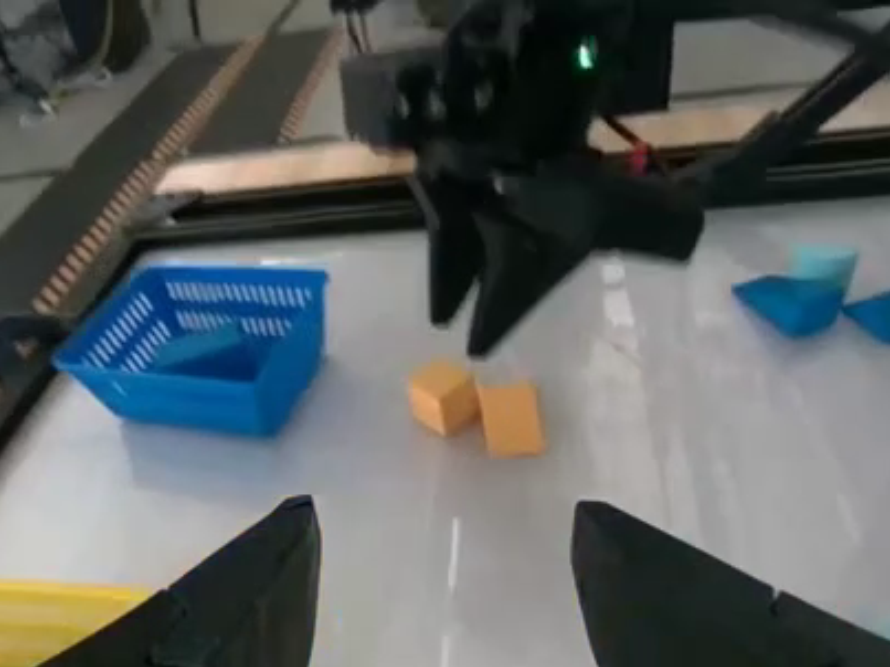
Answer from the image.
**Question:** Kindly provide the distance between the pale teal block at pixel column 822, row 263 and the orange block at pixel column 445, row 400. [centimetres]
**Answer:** ~25.5 centimeters.

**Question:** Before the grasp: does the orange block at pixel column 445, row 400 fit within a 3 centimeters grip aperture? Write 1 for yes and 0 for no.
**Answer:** 0

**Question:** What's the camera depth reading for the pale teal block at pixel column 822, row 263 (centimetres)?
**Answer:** ~44.2 centimeters.

